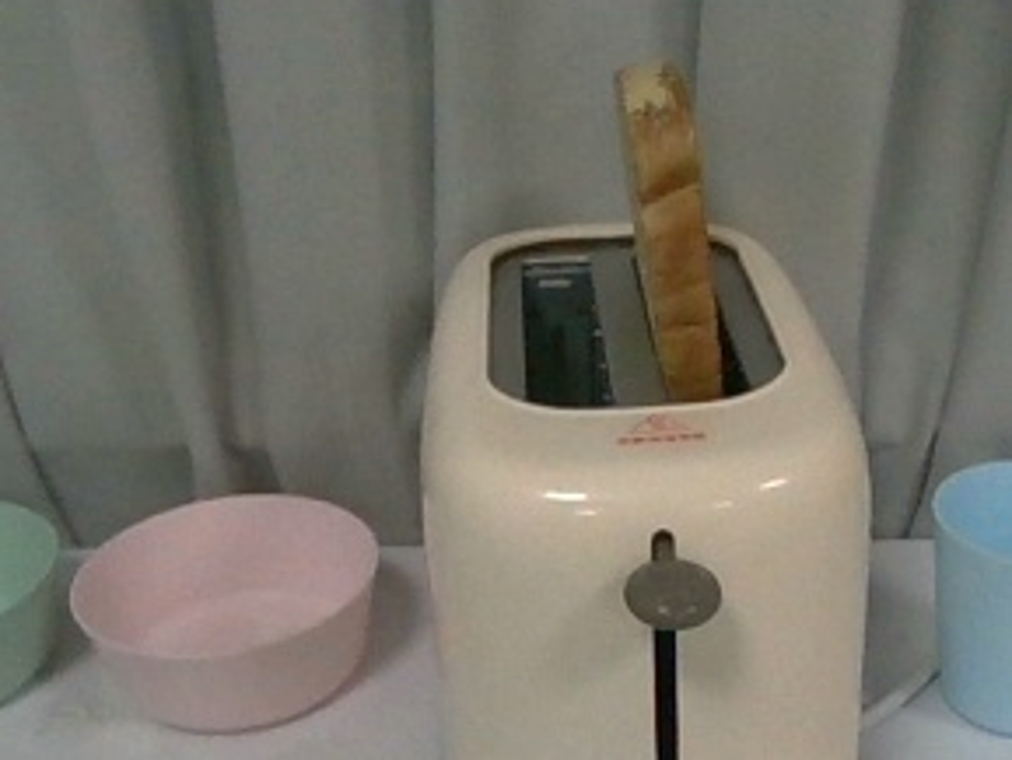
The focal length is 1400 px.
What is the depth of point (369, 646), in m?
0.57
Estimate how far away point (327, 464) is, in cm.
59.5
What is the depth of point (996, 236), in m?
0.53
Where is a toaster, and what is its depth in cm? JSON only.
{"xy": [649, 565], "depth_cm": 35.3}
